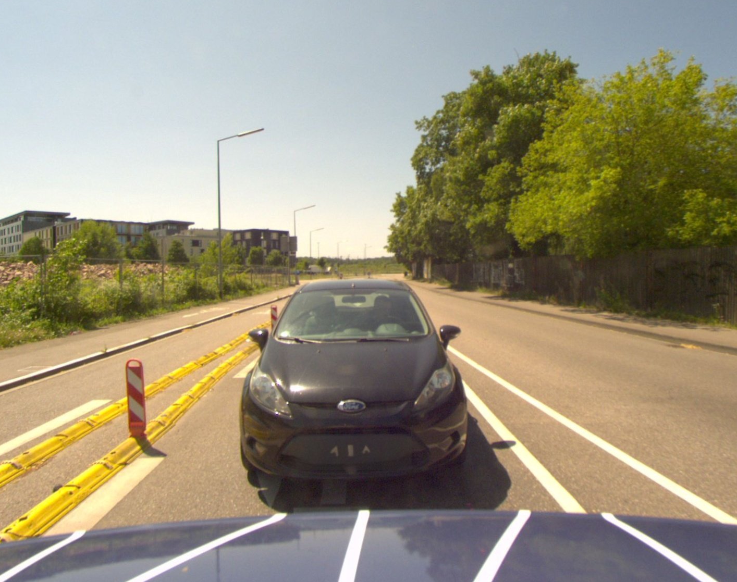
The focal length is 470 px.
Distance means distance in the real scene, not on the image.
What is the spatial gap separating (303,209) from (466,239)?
1030 inches

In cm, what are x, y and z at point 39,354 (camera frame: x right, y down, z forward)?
(-679, 129, 978)

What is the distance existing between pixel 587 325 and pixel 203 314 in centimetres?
1343

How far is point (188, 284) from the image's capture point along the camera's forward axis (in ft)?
70.1

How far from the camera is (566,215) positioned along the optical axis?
13.9 m

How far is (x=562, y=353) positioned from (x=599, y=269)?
9.43m

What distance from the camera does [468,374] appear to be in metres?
7.53

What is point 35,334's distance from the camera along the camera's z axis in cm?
1095

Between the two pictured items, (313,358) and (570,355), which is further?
(570,355)

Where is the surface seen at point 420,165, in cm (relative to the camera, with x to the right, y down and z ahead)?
(385, -935, 3505)

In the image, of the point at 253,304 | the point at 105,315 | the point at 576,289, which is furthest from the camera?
the point at 253,304

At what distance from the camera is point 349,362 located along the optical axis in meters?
3.73

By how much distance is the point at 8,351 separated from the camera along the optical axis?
32.0 feet

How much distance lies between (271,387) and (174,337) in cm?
1010

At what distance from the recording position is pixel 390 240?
66946mm

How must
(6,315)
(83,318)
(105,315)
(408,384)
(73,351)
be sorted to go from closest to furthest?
1. (408,384)
2. (73,351)
3. (6,315)
4. (83,318)
5. (105,315)

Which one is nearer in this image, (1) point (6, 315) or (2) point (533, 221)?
(1) point (6, 315)

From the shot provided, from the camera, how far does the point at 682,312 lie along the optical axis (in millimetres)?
13666

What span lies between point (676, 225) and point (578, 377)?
35.6ft

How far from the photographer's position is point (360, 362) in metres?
3.72

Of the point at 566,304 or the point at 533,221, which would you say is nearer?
the point at 533,221

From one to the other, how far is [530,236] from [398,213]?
147 feet

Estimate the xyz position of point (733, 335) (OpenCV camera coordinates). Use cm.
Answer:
(854, 102, 1123)
